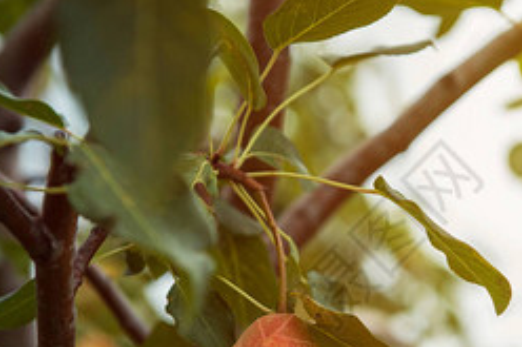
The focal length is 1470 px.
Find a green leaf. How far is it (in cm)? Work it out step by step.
Pixel: (146, 215)
Endpoints: (70, 156), (213, 268)
Apparent size = √((213 - 70)² + (268 - 156)²) = 182 px
Real size ≈ 6.3 cm
Distance = focal length × real size / apparent size = 1470 × 6.3 / 182 = 50.9 cm
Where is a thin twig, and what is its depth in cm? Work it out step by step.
Pixel: (278, 251)
Endpoints: (262, 188), (287, 310)
Apparent size = √((287 - 262)² + (310 - 188)²) = 125 px
Real size ≈ 5.4 cm
Distance = focal length × real size / apparent size = 1470 × 5.4 / 125 = 63.5 cm
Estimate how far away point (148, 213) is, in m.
0.508
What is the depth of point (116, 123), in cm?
45.2
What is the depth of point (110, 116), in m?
0.452
